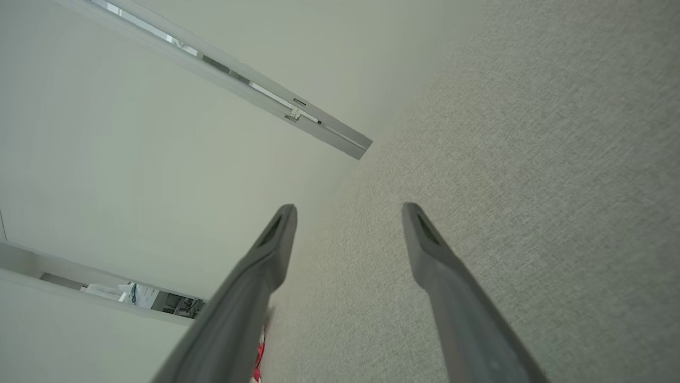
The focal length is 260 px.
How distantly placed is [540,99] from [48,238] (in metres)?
1.501

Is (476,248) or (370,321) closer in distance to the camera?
(476,248)

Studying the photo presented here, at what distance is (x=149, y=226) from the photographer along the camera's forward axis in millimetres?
940

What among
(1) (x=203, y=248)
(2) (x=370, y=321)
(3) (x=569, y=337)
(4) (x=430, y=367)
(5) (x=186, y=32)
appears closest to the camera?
(3) (x=569, y=337)

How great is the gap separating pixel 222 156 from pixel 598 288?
0.841 metres

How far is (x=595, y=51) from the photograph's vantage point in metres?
0.170

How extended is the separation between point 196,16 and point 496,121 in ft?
2.264

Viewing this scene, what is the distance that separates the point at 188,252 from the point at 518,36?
1.166 meters

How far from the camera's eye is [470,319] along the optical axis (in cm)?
6.2

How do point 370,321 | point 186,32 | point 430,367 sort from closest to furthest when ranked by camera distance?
point 430,367, point 370,321, point 186,32

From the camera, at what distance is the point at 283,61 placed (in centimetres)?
65.7

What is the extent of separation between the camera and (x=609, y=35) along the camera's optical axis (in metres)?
0.165

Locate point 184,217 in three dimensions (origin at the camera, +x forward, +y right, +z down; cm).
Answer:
(92.2, -55.1, 9.4)

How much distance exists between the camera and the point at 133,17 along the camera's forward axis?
23.23 inches

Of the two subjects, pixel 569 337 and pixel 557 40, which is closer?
pixel 569 337

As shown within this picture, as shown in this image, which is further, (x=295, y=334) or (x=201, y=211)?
(x=201, y=211)

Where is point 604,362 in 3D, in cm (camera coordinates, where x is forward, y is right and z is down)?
(11.6, 12.5, 8.1)

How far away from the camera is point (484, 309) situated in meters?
0.063

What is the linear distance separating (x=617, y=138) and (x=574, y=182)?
0.032m

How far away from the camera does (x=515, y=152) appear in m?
0.194

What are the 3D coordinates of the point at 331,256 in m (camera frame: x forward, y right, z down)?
(0.390, -0.013, 0.097)

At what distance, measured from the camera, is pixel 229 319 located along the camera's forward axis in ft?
0.210

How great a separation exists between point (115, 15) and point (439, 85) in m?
0.748
